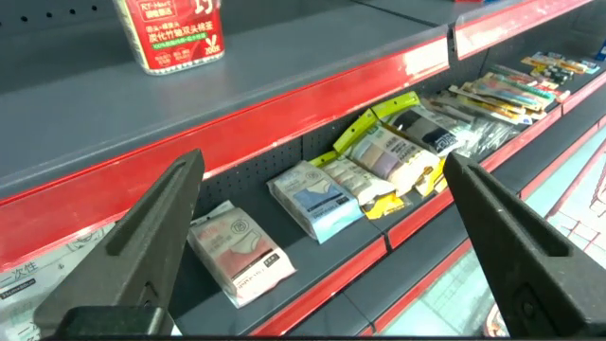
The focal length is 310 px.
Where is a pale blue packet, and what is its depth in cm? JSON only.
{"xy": [318, 203], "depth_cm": 68.3}
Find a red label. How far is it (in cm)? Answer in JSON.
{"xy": [177, 24], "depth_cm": 28.3}
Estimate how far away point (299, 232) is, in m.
0.691
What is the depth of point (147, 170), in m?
0.237
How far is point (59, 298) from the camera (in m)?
0.070
